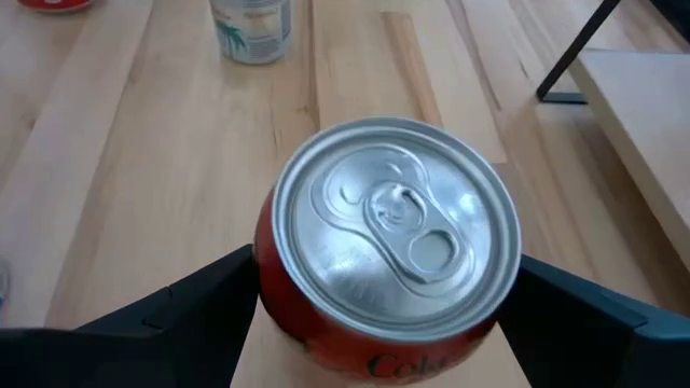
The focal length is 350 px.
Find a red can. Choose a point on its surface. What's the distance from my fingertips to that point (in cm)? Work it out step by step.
Where the fingertips would meet: pixel (375, 255), depth ~ 10.9 cm
Red can: pixel (386, 238), depth ~ 7.3 cm
Forward = object depth - fingertip depth = 7.3 - 10.9 = -3.6 cm
Right of the fingertips ~ -0.1 cm
Down from the fingertips ~ -1.0 cm
Straight-line distance = sqrt(forward**2 + right**2 + down**2) = sqrt((-3.6)**2 + (-0.1)**2 + (-1.0)**2) = 3.7 cm
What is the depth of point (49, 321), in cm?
16.8
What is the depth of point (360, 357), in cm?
6.8
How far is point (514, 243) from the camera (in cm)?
7.6
